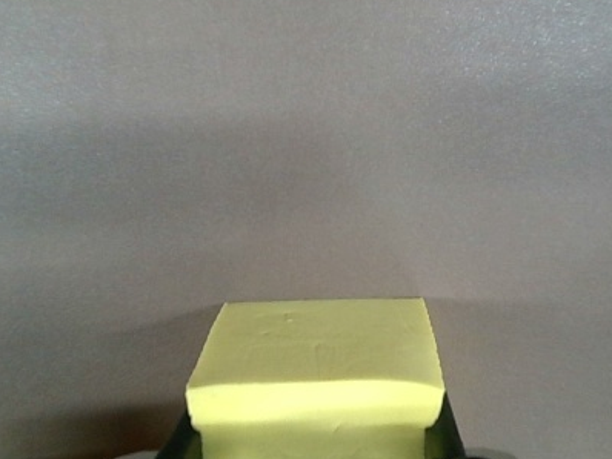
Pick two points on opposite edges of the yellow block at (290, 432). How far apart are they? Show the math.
Real span ≈ 5.0 cm
Edges: (202, 432), (423, 432)
Span in the image = 423 - 202 = 221 px
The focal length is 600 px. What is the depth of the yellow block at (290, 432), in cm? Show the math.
Distance from the camera = focal length · real span / span in the image = 600 · 5.0 / 221 = 13.6 cm
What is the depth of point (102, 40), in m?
0.172
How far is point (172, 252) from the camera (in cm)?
18.4
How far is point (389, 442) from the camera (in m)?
0.130
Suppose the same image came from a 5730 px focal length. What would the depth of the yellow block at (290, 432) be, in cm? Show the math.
Distance from the camera = focal length · real span / span in the image = 5730 · 5.0 / 221 = 129.6 cm
